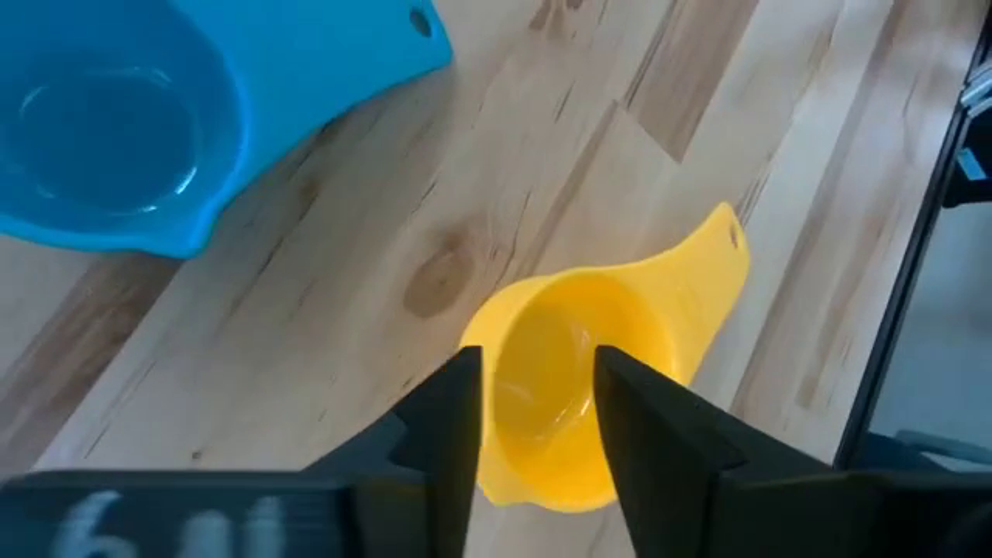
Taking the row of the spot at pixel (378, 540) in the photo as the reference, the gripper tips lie above it.
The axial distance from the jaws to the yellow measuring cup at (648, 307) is 0.047 m.
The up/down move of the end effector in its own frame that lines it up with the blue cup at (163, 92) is 0.058 m up.
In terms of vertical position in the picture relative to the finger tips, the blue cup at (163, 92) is further up.
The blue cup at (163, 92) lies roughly 0.116 m from the fingertips.
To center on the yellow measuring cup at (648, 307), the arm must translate right.
